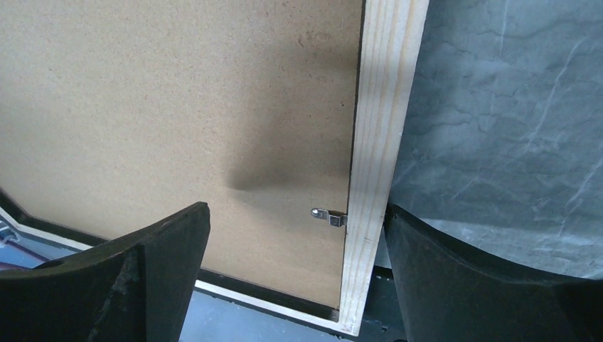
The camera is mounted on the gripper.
<question>How far does the small metal clip near 333,216 sit to either side of the jaws? A rough figure will do.</question>
<answer>Right: 2 cm</answer>
<question>Work out how far the gripper fingertips are from the brown backing board near 176,102. A rough figure will do.</question>
<answer>Roughly 7 cm</answer>
